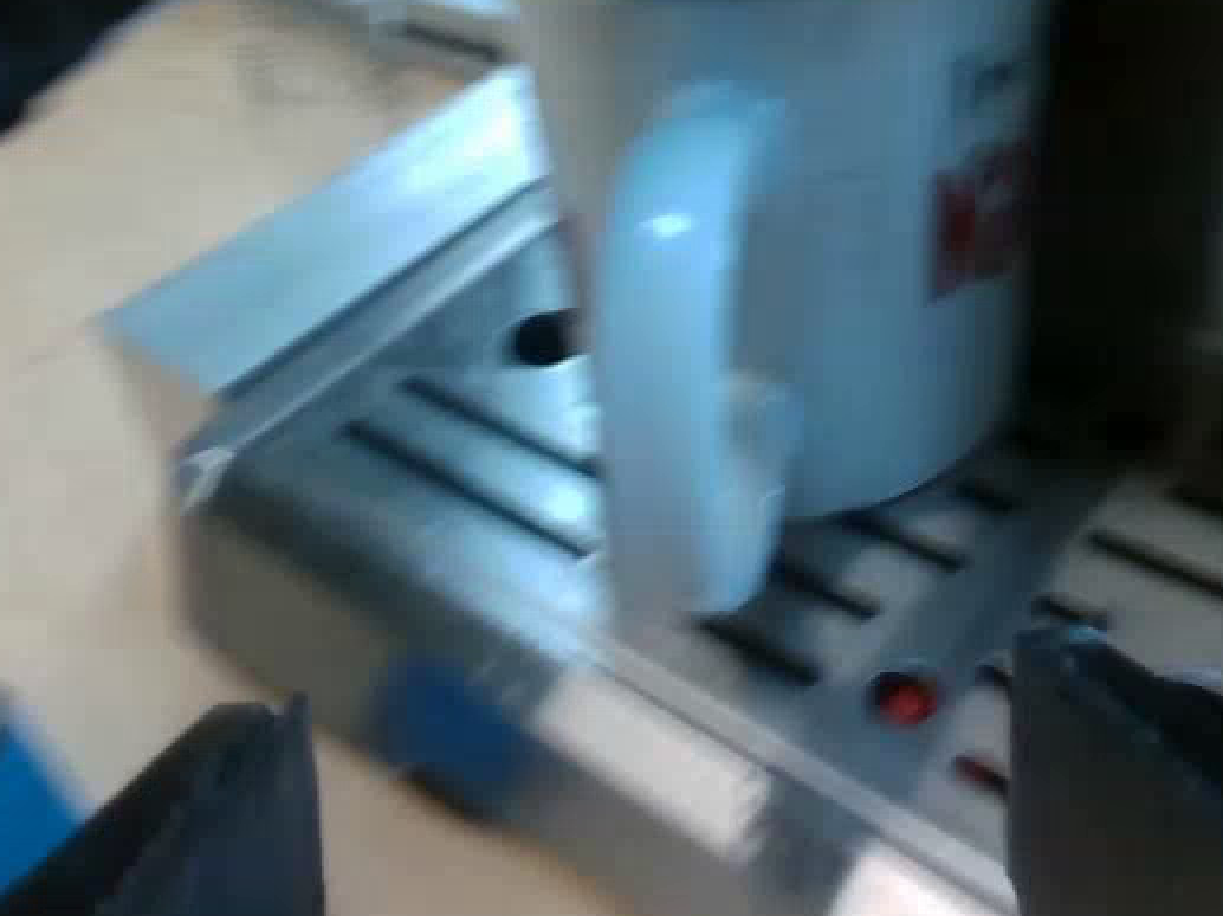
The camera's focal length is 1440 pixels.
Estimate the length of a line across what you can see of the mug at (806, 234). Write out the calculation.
Physical size ≈ 7.1 cm
Edges: (566, 234), (1023, 234)
Apparent size = 1023 - 566 = 457 px
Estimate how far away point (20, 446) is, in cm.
39.2
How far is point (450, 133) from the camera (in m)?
0.38
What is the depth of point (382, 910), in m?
0.27
